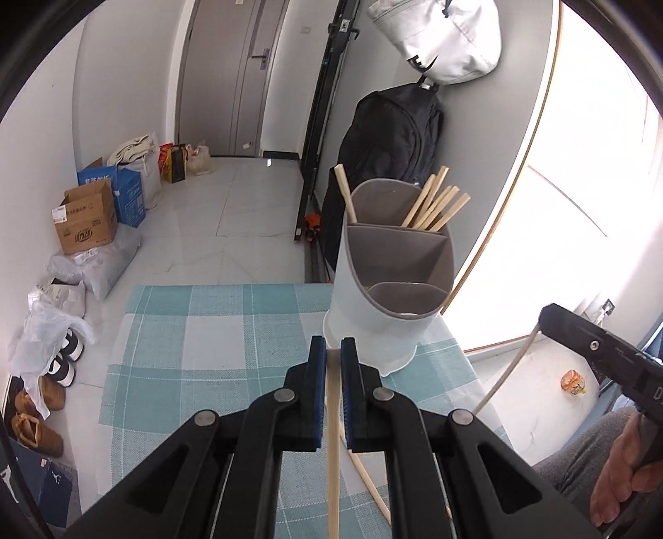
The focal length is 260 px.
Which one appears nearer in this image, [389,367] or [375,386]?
[375,386]

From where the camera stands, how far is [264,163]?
79.47 inches

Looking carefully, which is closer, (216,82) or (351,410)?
(351,410)

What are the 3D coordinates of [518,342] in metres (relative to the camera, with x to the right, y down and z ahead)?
(0.792, 0.251, 0.844)

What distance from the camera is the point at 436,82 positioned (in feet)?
1.157

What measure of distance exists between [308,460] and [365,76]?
1.142m

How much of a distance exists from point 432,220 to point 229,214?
4.098 ft

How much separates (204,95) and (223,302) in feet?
7.693

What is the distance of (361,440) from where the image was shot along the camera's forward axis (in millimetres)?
63

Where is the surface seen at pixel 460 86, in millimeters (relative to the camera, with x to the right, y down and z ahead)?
(255, -388, 343)

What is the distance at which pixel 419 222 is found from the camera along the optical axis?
0.243m

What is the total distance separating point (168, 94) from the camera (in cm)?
141.6

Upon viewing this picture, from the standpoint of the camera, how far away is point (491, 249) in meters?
0.396

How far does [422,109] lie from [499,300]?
18.83 inches

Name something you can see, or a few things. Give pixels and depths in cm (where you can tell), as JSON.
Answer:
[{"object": "black backpack", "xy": [390, 149], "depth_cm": 39.3}, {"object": "checked tablecloth", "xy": [198, 340], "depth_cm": 25.2}, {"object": "chopstick", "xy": [333, 456], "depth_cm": 10.7}, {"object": "white bag", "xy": [439, 37]}, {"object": "white utensil holder", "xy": [373, 290], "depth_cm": 20.7}]

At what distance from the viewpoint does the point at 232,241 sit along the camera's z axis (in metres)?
1.089

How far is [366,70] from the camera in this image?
29.19 inches

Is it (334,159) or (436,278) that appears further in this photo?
(334,159)
